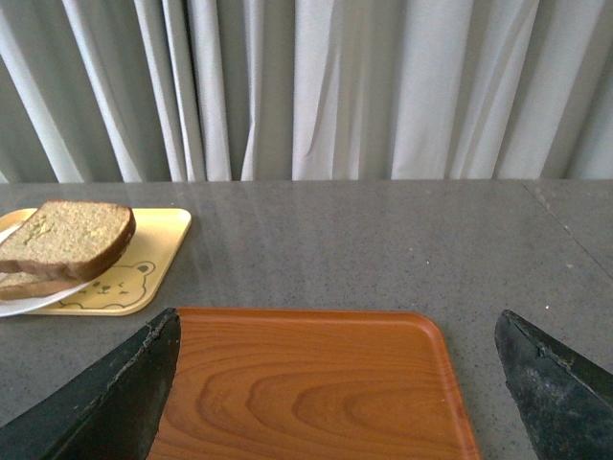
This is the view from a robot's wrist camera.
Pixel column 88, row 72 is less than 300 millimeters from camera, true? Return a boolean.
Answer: false
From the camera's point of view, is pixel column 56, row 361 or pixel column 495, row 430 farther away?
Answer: pixel column 56, row 361
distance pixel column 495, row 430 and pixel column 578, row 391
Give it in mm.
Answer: 295 millimeters
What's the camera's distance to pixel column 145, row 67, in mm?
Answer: 620 millimeters
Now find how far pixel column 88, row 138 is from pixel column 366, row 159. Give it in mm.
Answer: 519 millimeters
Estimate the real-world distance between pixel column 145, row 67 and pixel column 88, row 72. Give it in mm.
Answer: 87 millimeters
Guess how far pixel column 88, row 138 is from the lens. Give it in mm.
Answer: 709 millimeters
